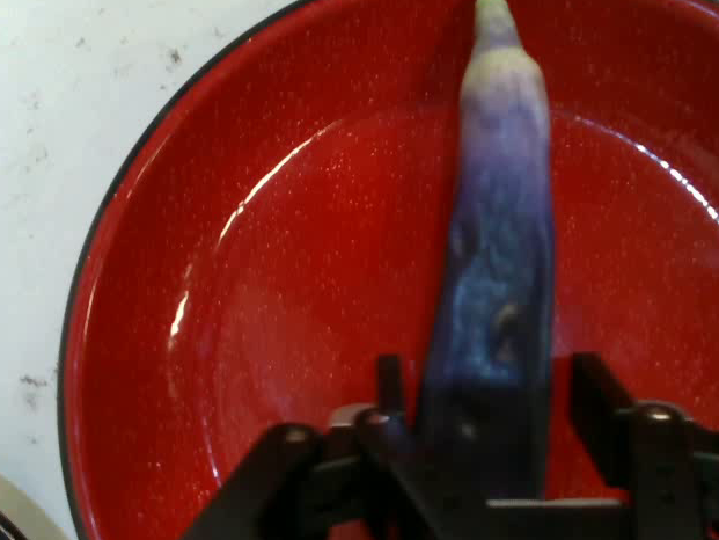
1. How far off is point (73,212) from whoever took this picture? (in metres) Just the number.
0.238
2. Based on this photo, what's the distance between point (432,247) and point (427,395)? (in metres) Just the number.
0.047
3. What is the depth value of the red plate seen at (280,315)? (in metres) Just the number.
0.225
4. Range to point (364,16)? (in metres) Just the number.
0.206
